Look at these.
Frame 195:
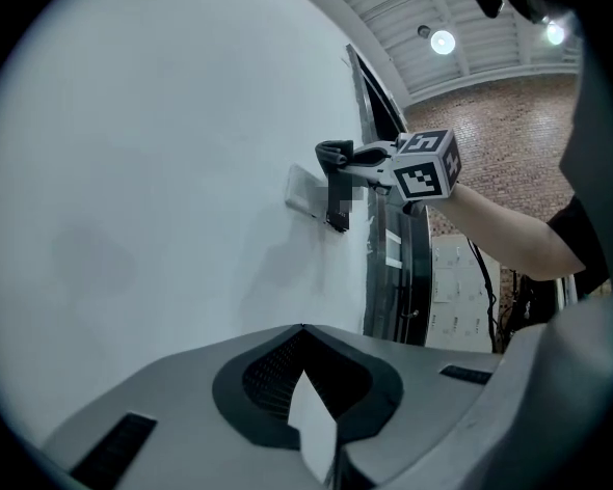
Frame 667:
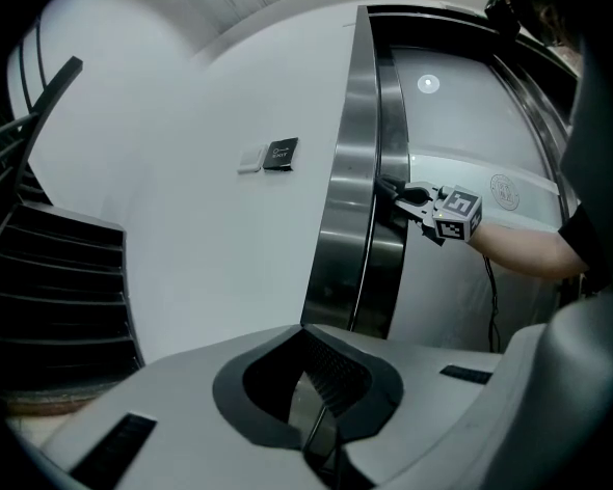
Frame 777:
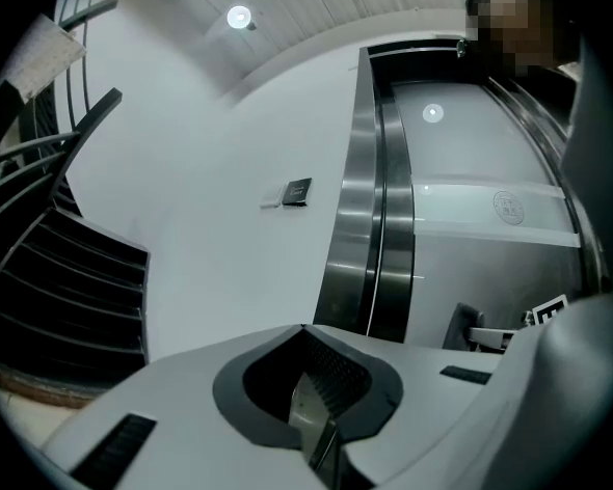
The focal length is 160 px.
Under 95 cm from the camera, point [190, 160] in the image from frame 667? yes
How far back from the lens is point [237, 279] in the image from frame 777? approx. 46.9 cm
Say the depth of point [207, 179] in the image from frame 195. approx. 16.6 cm
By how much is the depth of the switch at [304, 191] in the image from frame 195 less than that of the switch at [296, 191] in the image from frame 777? 19.3 cm
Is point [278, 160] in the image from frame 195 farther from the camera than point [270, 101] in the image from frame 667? no
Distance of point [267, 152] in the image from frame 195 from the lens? approx. 23.1 cm
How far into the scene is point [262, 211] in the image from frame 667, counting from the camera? approx. 37.5 cm
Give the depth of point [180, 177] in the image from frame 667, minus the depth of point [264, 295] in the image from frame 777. 18.6 cm
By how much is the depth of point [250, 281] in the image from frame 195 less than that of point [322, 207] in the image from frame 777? 21.4 cm
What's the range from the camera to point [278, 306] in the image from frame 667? approx. 31.7 cm
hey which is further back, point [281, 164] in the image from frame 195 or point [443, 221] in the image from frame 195 point [443, 221] in the image from frame 195
